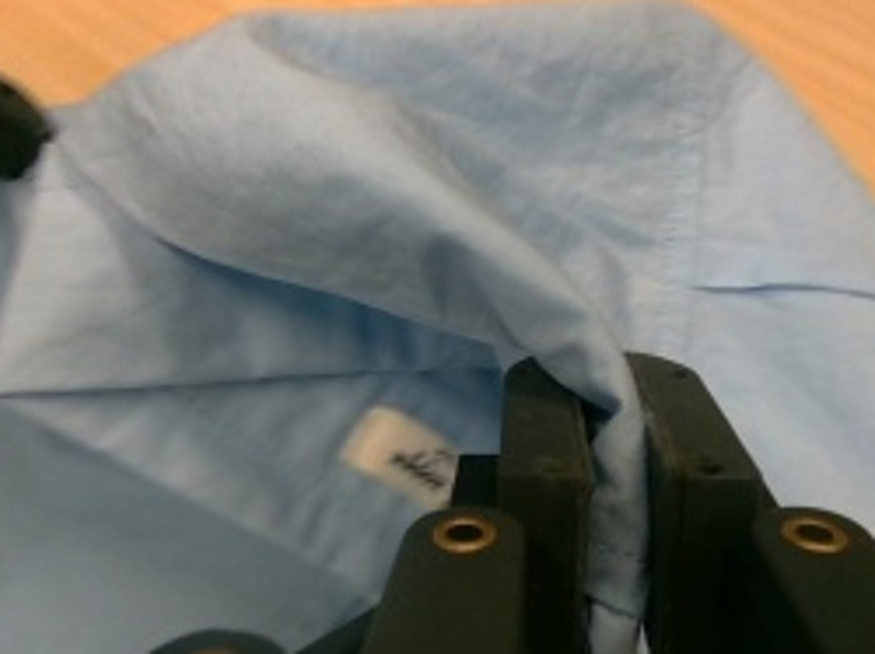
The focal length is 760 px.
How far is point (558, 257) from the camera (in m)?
0.179
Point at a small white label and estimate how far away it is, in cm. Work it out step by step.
Pixel: (397, 449)
Edge pixels: (389, 483), (422, 425)
Size in the image = sqrt((422 - 389)**2 + (483 - 425)**2) = 67 px
Real size ~ 1.4 cm
Depth = focal length * real size / size in the image = 760 * 1.4 / 67 = 15.9 cm
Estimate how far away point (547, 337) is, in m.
0.100
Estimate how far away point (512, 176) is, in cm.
18.8
